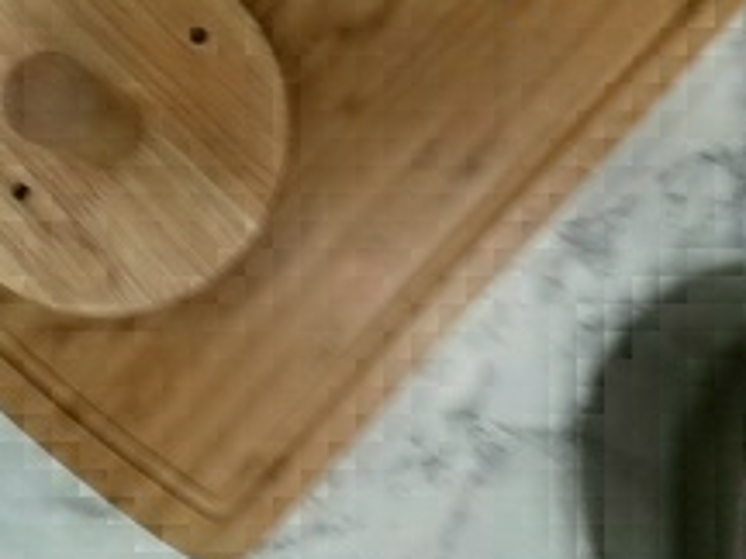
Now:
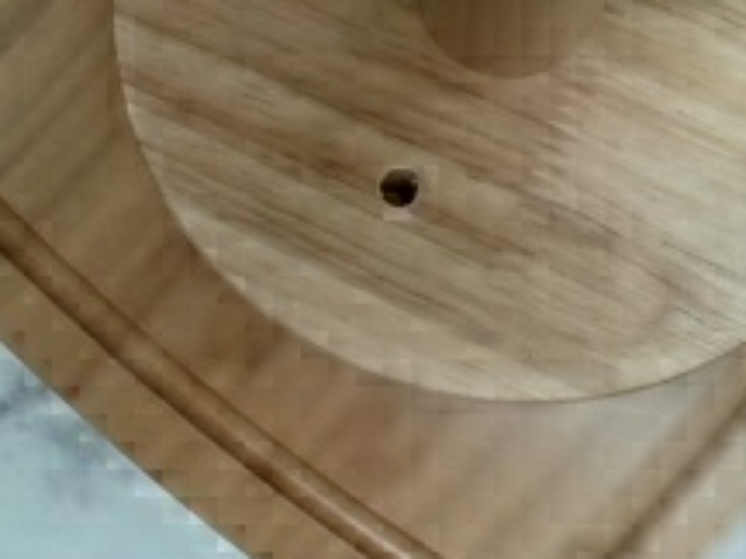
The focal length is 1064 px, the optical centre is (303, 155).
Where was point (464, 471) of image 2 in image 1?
[186, 411]
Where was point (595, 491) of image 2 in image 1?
[264, 427]
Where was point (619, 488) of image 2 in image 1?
[279, 426]
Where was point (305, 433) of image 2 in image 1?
[92, 384]
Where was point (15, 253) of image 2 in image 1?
out of view
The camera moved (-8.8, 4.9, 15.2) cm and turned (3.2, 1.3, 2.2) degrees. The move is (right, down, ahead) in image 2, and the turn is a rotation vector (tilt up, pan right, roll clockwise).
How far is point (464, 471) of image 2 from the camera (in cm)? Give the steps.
Match in image 1: (186, 411)
Lens distortion: small
Without the rotation = (186, 411) rotated by (-3.2, -1.3, -2.2) degrees = (171, 480)
Disparity in x = 171 − 464 = -293 px
Pixels from centre = 171 − 303 = -132 px
Depth = (focal length × move right − pixels from centre × move ahead) / disparity = (1064 × (-8.8) − (-132) × 15.2) / (-293) = (-9363.2 − (-2006.4)) / (-293) = -7356.8 / (-293) = 25.1 cm
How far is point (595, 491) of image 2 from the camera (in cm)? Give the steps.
Match in image 1: (264, 427)
Lens distortion: small
Without the rotation = (264, 427) rotated by (-3.2, -1.3, -2.2) degrees = (251, 493)
Disparity in x = 251 − 595 = -344 px
Pixels from centre = 251 − 303 = -52 px
Depth = (focal length × move right − pixels from centre × move ahead) / disparity = (1064 × (-8.8) − (-52) × 15.2) / (-344) = (-9363.2 − (-790.4)) / (-344) = -8572.8 / (-344) = 24.9 cm
